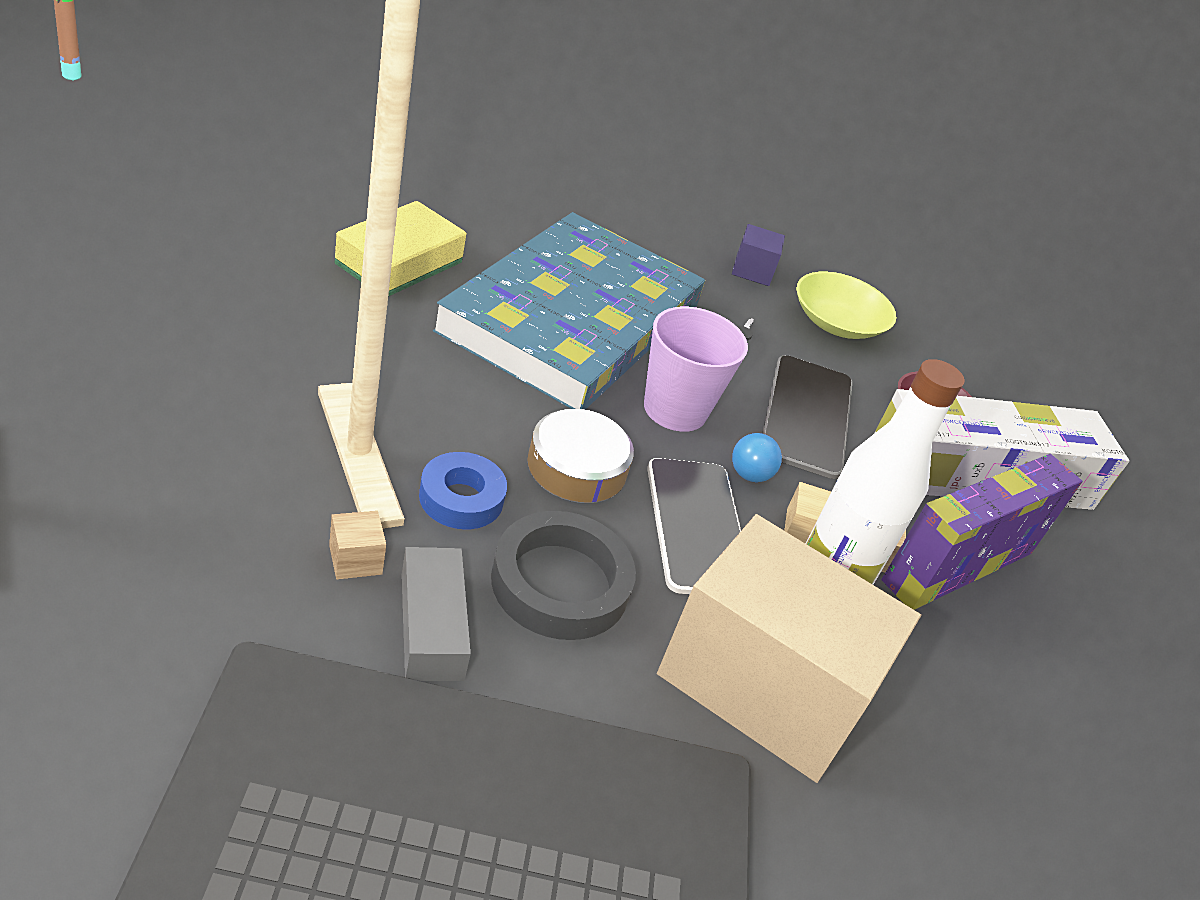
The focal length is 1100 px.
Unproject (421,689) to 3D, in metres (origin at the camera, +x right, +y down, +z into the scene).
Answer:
(-0.117, 0.157, 0.720)

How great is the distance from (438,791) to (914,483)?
380 mm

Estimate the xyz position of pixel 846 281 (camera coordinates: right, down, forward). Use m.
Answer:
(0.273, -0.186, 1.213)

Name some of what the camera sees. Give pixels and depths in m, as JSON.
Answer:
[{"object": "block", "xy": [758, 255], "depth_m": 1.190}]

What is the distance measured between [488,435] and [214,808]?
39.4cm

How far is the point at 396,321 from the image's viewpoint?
1.022 metres

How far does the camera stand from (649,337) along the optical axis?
1.054 m

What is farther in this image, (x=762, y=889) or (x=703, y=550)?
(x=703, y=550)

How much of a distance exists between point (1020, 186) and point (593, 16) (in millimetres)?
686

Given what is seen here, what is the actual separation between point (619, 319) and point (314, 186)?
37.5 cm

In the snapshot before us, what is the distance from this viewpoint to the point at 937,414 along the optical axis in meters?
0.735

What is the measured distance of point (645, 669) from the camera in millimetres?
788

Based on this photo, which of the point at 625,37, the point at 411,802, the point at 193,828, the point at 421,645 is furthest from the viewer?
the point at 625,37

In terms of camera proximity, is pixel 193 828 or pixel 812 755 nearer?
pixel 193 828

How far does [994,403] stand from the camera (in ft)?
3.342

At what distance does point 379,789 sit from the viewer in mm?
662

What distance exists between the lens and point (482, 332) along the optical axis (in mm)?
994

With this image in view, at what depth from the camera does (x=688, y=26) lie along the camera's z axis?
174.2cm
